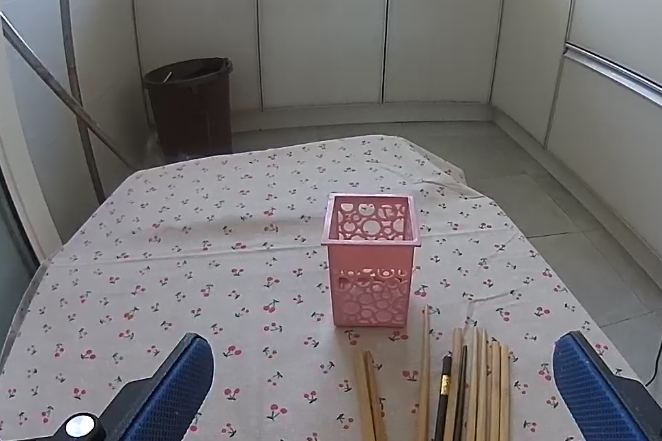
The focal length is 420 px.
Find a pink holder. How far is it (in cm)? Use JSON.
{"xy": [370, 269], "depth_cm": 34.2}
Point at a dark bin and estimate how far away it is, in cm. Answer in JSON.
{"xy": [190, 104], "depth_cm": 97.3}
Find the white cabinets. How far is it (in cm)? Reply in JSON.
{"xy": [454, 16], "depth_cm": 126.6}
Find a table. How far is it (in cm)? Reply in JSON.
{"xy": [127, 295], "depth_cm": 38.8}
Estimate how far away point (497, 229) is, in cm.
52.4
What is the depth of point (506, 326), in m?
0.391
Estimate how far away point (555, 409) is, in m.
0.311
